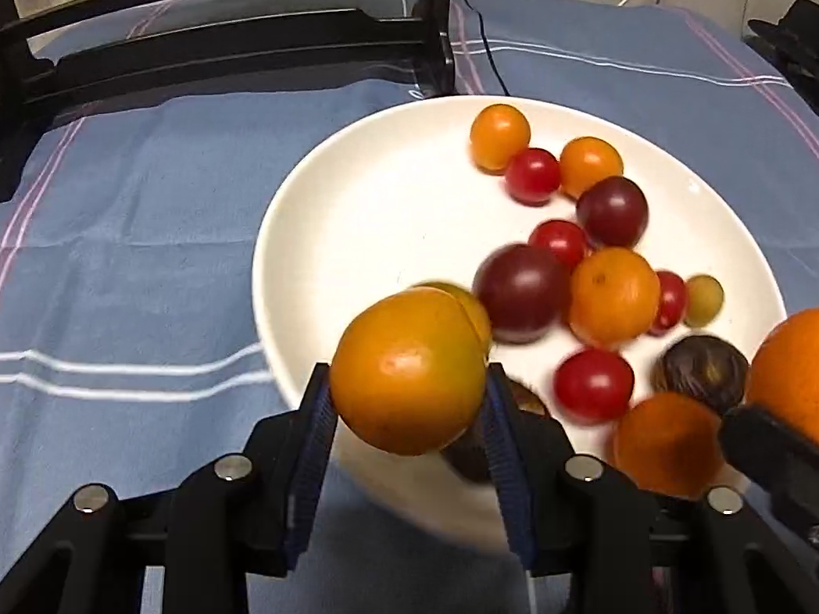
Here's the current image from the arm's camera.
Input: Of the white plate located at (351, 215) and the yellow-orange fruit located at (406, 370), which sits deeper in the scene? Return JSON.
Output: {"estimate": "white plate"}
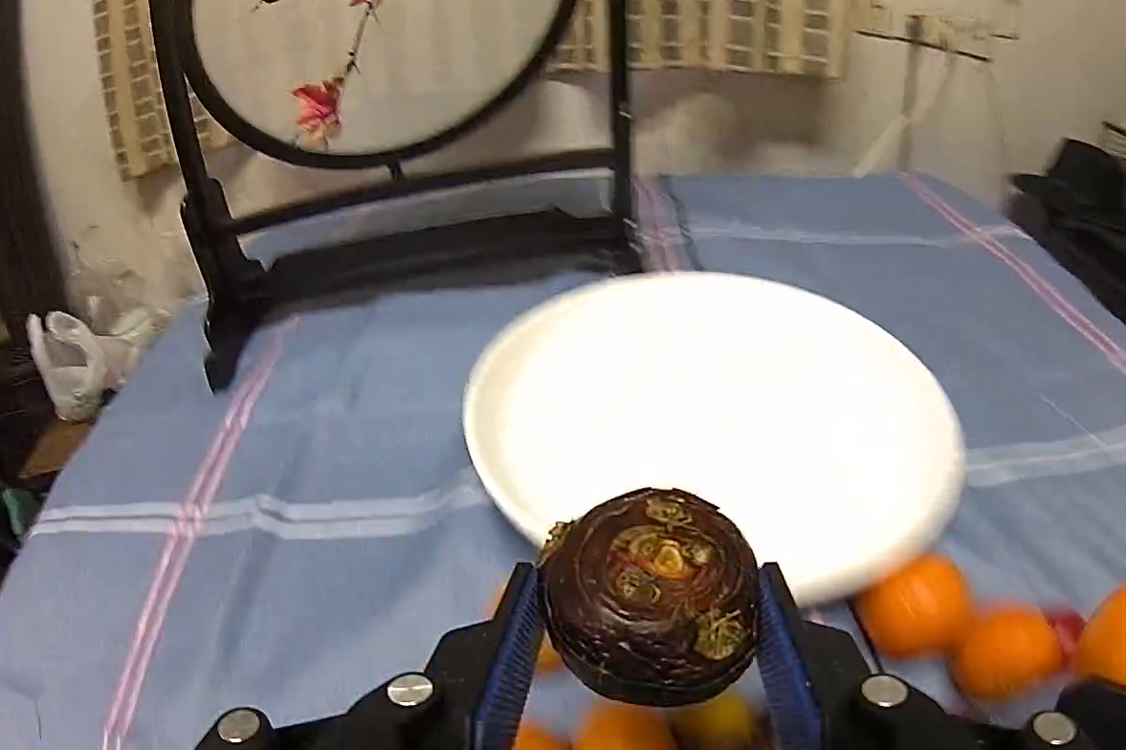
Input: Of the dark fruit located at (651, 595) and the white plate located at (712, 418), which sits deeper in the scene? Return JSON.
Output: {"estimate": "white plate"}
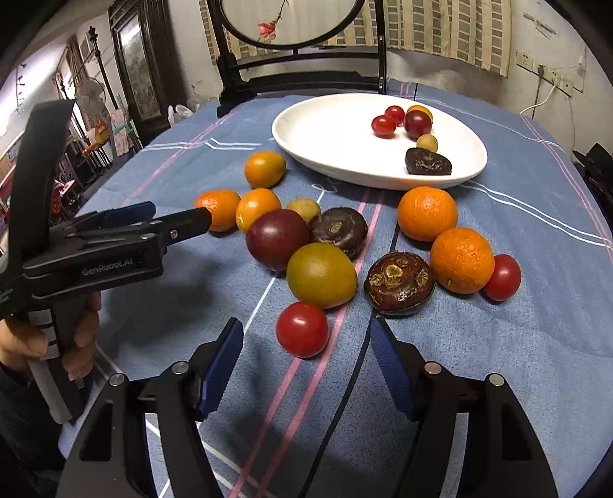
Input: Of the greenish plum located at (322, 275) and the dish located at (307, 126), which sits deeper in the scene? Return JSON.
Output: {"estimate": "dish"}
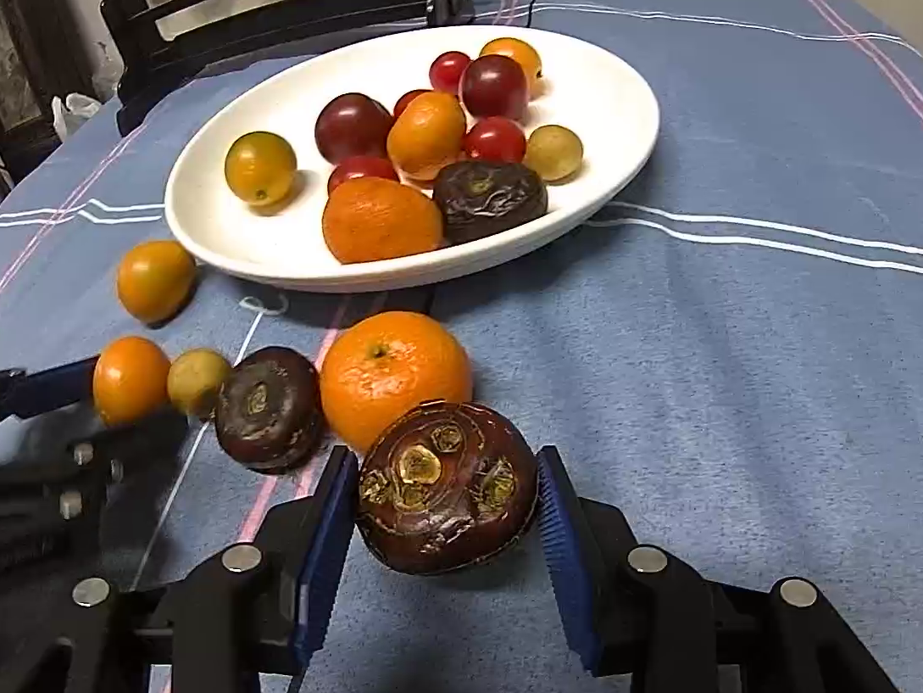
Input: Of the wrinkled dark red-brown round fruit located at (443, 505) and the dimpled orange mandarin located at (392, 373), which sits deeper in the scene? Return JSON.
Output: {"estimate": "dimpled orange mandarin"}
